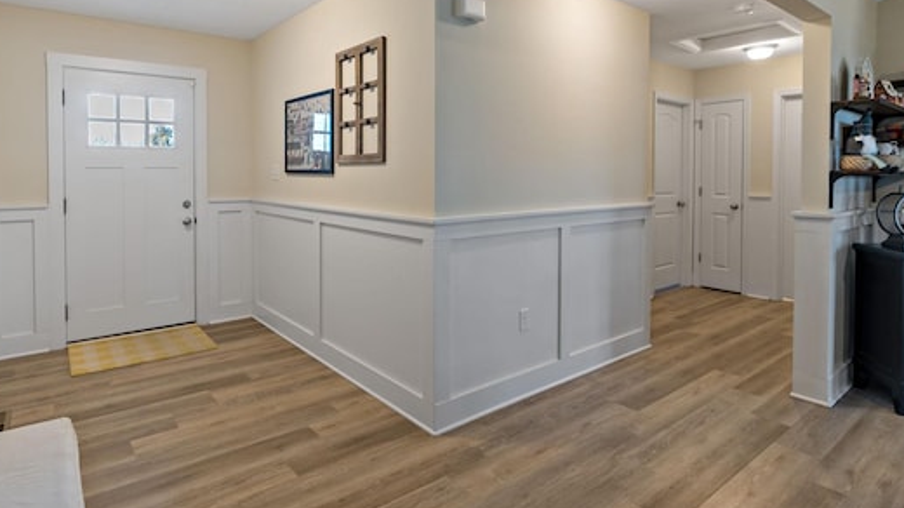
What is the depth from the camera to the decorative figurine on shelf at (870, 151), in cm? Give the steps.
Edge pixels: (865, 134), (879, 169)
Physical size across the view ≈ 21.7 cm
Size in pixels = sqrt((879 - 865)^2 + (169 - 134)^2) = 38 px
Focal length ≈ 510 px
Depth = focal length * physical size / size in pixels = 510 * 21.7 / 38 = 291.2 cm
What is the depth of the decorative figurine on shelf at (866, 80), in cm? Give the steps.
Edge pixels: (864, 59), (871, 99)
Physical size across the view ≈ 23.2 cm
Size in pixels = sqrt((871 - 864)^2 + (99 - 59)^2) = 41 px
Depth = focal length * physical size / size in pixels = 510 * 23.2 / 41 = 288.6 cm
